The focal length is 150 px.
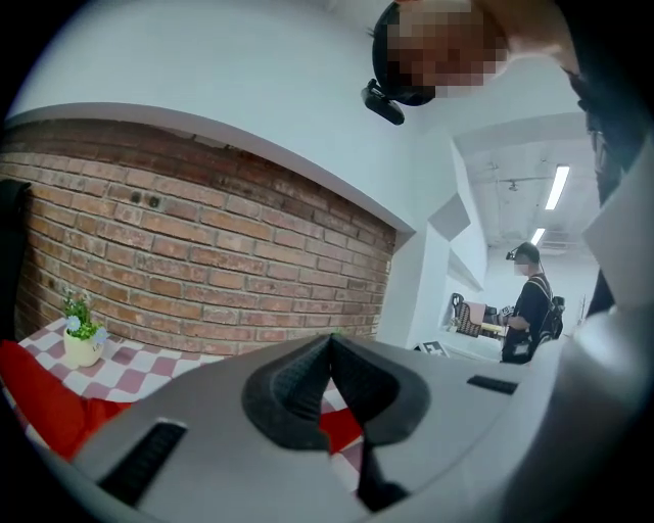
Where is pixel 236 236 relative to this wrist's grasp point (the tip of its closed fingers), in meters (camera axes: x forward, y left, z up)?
(0.327, 0.293, 0.130)

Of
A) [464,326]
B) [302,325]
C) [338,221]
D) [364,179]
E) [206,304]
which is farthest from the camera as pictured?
[464,326]

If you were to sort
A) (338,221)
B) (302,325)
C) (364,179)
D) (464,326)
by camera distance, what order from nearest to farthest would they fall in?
(364,179), (302,325), (338,221), (464,326)

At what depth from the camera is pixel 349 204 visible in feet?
2.193

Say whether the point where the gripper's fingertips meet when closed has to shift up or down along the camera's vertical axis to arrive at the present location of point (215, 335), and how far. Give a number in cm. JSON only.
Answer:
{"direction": "down", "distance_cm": 19.0}

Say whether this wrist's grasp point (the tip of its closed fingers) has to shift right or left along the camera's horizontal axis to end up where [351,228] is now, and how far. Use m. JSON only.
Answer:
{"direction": "right", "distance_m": 0.096}

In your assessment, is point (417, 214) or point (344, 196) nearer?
point (344, 196)

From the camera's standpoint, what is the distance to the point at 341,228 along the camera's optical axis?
65.2 cm

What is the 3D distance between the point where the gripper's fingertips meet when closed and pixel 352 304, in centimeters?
63.1

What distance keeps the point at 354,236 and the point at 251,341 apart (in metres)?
0.595

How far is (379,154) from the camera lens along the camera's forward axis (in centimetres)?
56.9

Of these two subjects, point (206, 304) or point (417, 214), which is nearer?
point (206, 304)

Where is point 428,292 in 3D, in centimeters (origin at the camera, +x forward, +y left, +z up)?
(75.2, -55.4, -17.6)

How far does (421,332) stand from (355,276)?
20.63 inches

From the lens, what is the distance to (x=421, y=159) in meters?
0.761

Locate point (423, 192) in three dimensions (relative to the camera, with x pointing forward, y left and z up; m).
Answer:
(0.740, -0.534, 0.382)

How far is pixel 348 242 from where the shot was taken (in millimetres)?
678

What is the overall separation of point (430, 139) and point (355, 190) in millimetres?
775

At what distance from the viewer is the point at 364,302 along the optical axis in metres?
0.758

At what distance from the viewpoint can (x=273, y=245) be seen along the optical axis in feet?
1.648

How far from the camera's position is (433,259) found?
2.508ft

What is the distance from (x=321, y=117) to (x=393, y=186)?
1.362 feet

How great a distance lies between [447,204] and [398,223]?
0.932ft

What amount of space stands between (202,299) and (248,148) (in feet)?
1.563

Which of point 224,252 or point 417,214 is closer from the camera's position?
point 224,252

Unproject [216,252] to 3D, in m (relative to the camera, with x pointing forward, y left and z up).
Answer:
(0.407, 0.337, 0.024)

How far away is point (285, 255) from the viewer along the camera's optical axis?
0.529m
